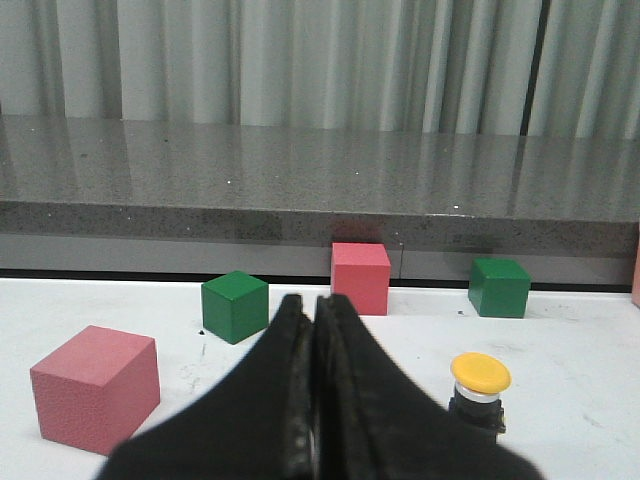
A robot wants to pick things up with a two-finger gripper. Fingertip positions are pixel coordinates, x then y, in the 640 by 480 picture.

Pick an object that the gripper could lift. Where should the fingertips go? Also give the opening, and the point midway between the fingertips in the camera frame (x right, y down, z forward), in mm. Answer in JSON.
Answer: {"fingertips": [[194, 321], [273, 302]], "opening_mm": 82, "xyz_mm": [-84, 93, 488]}

